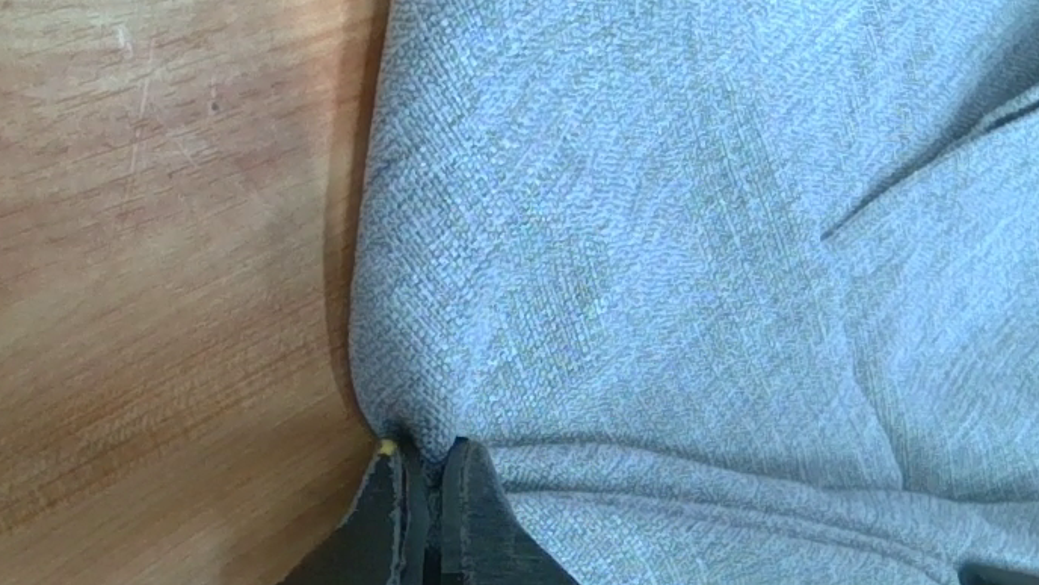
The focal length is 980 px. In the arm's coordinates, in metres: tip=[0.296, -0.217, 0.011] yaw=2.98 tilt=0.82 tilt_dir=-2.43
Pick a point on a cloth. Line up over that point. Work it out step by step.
Cloth: at (776, 129)
Going straight down, the gripper lands at: (417, 456)
Offset right in the image ≈ 0.078 m
Offset up in the image ≈ 0.047 m
Image right, in the arm's axes = (cos(yaw), sin(yaw)) = (cos(2.98), sin(2.98)) = (-0.987, 0.161)
Image up, in the arm's axes = (-sin(yaw), cos(yaw)) = (-0.161, -0.987)
Move = offset right × image right + offset up × image up = 0.078 × (-0.987, 0.161) + 0.047 × (-0.161, -0.987) = (-0.085, -0.034) m
Goal = tip + move = (0.296, -0.217) + (-0.085, -0.034) = (0.211, -0.251) m
Distance to move = √((-0.085)² + (-0.034)²) = 0.092 m
Lined up already (within 0.02 m)? 0.092 ≥ 0.02, so no
